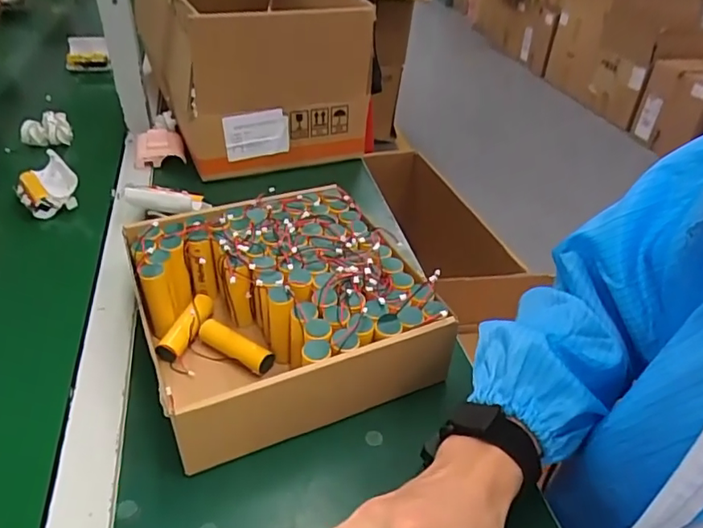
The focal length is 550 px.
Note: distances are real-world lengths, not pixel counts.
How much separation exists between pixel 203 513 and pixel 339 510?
9.4 cm

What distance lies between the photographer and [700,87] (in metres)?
2.439

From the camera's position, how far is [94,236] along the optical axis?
69.9 centimetres

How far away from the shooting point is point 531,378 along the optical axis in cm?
34.5

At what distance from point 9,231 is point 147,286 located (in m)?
0.298

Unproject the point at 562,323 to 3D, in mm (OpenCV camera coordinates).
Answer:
(144, 40, 374)

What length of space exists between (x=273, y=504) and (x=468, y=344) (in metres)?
0.634

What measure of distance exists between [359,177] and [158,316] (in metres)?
0.426

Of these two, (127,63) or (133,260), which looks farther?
(127,63)

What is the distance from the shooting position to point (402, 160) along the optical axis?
1.559 meters

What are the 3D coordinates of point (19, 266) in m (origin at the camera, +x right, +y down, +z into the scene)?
(-0.384, 0.002, 0.632)

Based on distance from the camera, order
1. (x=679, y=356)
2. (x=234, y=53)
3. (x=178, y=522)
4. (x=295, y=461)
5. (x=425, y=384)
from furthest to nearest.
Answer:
(x=234, y=53) > (x=425, y=384) > (x=295, y=461) > (x=178, y=522) > (x=679, y=356)

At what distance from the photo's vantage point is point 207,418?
1.206ft

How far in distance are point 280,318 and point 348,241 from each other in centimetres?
10.3

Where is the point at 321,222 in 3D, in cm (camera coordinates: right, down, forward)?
(-3.0, -4.1, 53.7)

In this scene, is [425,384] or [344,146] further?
[344,146]

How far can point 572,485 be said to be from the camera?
14.55 inches

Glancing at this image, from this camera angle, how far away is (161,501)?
38.3cm

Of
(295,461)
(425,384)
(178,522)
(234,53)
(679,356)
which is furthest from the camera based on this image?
(234,53)

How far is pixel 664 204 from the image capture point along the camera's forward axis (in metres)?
0.364

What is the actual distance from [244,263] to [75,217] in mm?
329

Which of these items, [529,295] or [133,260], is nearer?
[529,295]

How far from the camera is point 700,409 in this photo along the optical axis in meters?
0.264
